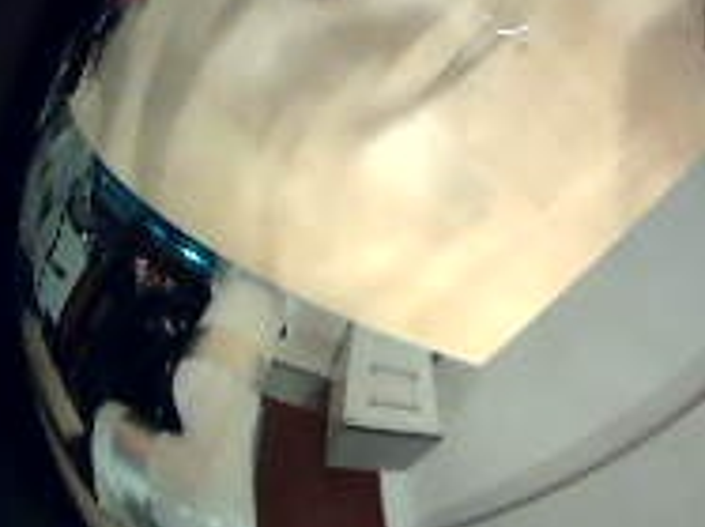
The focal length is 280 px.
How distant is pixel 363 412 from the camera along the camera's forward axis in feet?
3.451

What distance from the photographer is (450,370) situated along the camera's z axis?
122.5 cm

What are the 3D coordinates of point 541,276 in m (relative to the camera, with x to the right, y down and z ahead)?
(0.230, 0.018, 0.303)

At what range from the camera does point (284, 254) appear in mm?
346

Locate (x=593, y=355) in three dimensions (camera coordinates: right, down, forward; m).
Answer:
(0.631, 0.281, 0.566)

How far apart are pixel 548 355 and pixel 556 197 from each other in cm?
73.1

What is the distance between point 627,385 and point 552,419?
27.4 centimetres

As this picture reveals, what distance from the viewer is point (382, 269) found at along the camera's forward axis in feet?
1.100

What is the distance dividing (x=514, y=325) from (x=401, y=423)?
864 millimetres

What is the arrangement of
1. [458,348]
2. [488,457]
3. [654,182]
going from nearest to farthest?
[654,182] < [458,348] < [488,457]

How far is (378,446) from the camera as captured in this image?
1.084 meters

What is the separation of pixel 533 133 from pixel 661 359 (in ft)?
2.215

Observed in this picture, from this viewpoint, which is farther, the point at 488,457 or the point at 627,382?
the point at 488,457

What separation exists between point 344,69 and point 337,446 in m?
1.249

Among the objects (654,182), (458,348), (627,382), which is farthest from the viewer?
(627,382)

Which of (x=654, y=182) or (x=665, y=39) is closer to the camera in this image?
(x=665, y=39)

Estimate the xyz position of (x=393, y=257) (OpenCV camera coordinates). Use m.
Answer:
(0.045, -0.006, 0.324)

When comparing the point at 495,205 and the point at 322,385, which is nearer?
the point at 495,205

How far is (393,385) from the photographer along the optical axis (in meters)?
1.161

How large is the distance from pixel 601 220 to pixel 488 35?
0.805 ft

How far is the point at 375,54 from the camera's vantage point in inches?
8.47

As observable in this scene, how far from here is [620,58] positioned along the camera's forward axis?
0.143 metres

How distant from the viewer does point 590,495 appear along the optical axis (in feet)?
1.405
